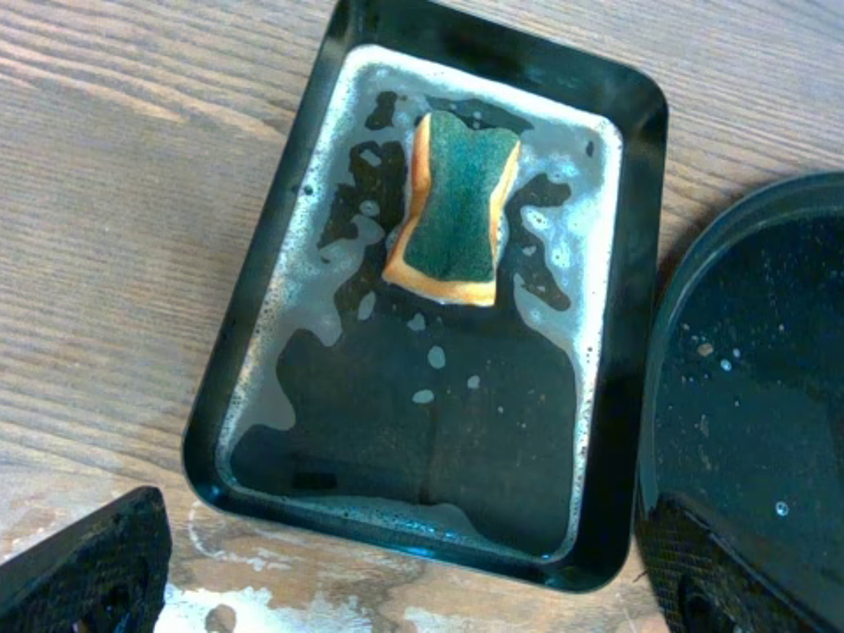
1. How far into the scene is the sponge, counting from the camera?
It's 27.0cm away.
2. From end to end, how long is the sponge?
9.0cm or so.
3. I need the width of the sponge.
Something like 4.5cm.
